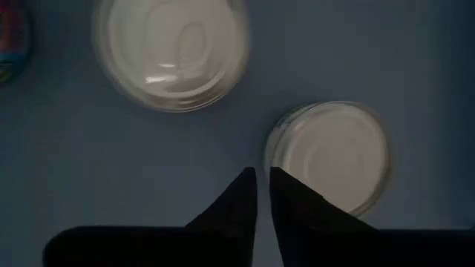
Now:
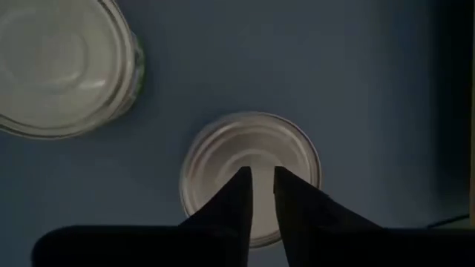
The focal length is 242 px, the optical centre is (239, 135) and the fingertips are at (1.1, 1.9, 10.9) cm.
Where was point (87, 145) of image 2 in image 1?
[184, 123]
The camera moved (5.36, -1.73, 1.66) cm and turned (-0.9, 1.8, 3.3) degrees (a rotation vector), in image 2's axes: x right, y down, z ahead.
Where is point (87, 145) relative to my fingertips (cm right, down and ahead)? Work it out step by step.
Match in image 1: (184, 123)
Lens distortion: small
Corrected for the turn = (184, 123) rotated by (0.9, -1.8, -3.3) degrees = (175, 123)
Shift in x = 175 - 87 = 88 px
Pixels from centre = 175 - 239 = -64 px
Depth = (focal length · move right - pixels from centre · move ahead) / shift = (242 · 5.36 - (-64) · 1.66) / 88 = (1297.12 - (-106.24)) / 88 = 1403.36 / 88 = 15.9 cm
Right of the camera ≈ -10.1 cm
Down from the camera ≈ 0.7 cm
Offset = (right, down, depth) - fingertips = (-10.1, 0.7, 15.9) - (1.1, 1.9, 10.9) = (-11.2, -1.2, 5.0) cm
Between the fingers? no
